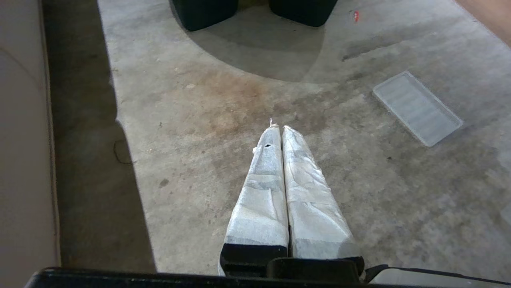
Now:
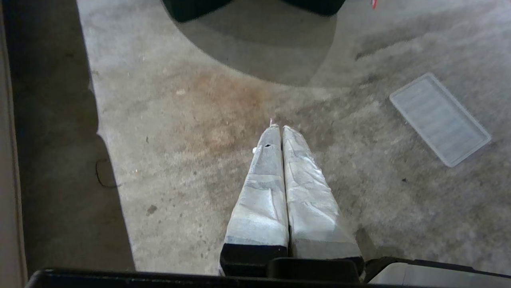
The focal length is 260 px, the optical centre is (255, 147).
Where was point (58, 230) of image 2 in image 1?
[79, 199]
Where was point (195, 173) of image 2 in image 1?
[203, 151]
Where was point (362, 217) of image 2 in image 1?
[353, 188]
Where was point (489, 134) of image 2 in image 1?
[461, 120]
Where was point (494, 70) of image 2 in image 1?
[462, 70]
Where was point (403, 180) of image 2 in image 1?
[388, 158]
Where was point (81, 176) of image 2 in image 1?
[101, 154]
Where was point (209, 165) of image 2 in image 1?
[215, 145]
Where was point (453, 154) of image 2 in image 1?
[431, 137]
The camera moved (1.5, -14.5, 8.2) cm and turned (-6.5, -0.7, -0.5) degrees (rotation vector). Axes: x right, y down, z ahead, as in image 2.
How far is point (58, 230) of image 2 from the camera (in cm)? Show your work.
In image 1: (79, 199)
Lens distortion: small
Without the rotation = (79, 199) rotated by (6.5, 0.7, 0.5) degrees = (86, 167)
Shift in y = 167 - 230 = -63 px
Pixels from centre = 167 - 147 = 20 px
Depth = (focal length · move down - pixels from centre · move ahead) / shift = (260 · (-14.5) - 20 · 8.2) / (-63) = (-3770 - 164) / (-63) = -3934 / (-63) = 62.4 cm
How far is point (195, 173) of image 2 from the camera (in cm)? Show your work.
In image 1: (203, 151)
Lens distortion: small
Without the rotation = (203, 151) rotated by (6.5, 0.7, 0.5) degrees = (206, 121)
Shift in y = 121 - 173 = -52 px
Pixels from centre = 121 - 147 = -26 px
Depth = (focal length · move down - pixels from centre · move ahead) / shift = (260 · (-14.5) - (-26) · 8.2) / (-52) = (-3770 - (-213.2)) / (-52) = -3556.8 / (-52) = 68.4 cm
